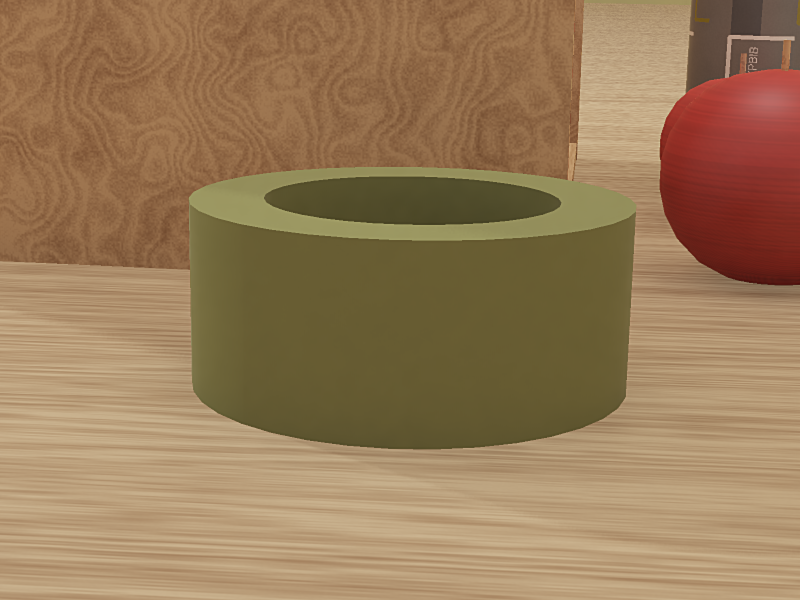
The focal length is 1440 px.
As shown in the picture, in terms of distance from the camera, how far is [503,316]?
0.321 meters

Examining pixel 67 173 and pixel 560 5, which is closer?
pixel 560 5

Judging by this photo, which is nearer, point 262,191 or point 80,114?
point 262,191

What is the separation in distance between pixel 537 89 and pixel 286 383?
18.6 centimetres

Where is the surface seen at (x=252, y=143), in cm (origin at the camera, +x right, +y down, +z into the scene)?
(-5.1, -5.4, 49.2)

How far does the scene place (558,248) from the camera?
1.063 ft

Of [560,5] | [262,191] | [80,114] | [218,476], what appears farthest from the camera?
[80,114]

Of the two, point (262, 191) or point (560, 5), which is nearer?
point (262, 191)

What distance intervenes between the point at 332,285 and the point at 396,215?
0.093m

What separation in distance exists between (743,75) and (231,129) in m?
0.175

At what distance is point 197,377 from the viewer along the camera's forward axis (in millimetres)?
359

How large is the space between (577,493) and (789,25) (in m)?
0.411

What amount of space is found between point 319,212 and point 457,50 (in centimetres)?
10.6

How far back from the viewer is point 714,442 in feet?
1.091

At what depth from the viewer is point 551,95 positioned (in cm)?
47.5

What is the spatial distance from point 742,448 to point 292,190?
0.453 ft

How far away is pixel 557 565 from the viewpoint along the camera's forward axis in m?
0.263

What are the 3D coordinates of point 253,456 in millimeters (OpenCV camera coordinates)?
(-32, 35, 318)

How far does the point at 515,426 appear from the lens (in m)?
0.328

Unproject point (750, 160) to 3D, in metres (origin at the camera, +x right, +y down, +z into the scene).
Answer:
(0.112, -0.045, 0.460)

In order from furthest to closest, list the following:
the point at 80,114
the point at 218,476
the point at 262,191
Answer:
the point at 80,114
the point at 262,191
the point at 218,476

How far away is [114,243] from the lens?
507mm

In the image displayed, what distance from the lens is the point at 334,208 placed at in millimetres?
401
